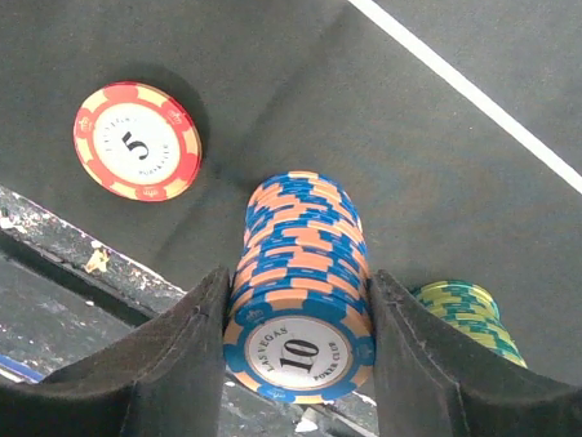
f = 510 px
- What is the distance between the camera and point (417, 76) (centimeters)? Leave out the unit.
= 15.6
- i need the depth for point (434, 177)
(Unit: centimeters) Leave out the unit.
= 17.3
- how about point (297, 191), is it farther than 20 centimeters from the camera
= Nope.
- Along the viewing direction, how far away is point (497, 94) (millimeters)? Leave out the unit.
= 156
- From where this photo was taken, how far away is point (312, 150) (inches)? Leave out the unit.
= 6.8
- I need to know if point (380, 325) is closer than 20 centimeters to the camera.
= Yep.
